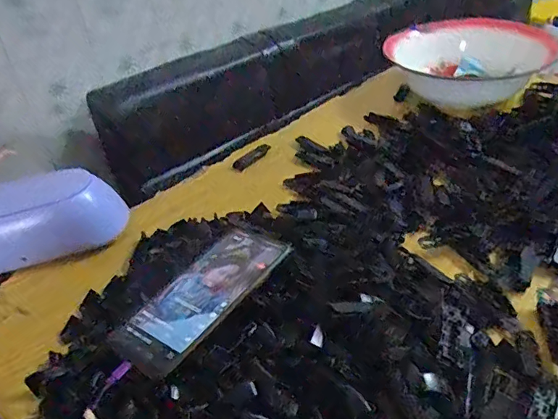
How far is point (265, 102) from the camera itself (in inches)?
49.23

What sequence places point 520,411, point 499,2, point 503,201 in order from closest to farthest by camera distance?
1. point 520,411
2. point 503,201
3. point 499,2

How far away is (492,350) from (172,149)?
89.7 centimetres

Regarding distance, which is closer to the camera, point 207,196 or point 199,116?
point 207,196

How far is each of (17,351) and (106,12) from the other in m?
0.761

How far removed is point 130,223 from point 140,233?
22 millimetres

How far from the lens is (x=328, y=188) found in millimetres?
573

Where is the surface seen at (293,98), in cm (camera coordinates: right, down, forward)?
(4.1, -30.9, 131.1)

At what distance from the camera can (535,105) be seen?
0.662 meters

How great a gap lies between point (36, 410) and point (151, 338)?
107 mm

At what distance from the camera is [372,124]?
0.702m

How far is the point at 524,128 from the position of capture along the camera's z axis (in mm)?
602

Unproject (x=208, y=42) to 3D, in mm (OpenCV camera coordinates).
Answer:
(-175, -413, 1167)

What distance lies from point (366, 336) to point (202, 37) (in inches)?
38.56

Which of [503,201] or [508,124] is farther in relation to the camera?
[508,124]

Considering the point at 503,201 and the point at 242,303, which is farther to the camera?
the point at 503,201

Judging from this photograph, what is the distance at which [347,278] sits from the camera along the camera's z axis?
0.409m

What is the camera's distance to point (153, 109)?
40.60 inches

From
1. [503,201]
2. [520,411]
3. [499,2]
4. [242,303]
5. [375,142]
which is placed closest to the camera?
[520,411]

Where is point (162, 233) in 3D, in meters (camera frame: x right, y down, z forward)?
(-0.131, 0.027, 0.530)

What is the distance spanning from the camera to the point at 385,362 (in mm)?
343

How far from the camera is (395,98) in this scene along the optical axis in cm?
78.5

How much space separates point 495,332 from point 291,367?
0.175m
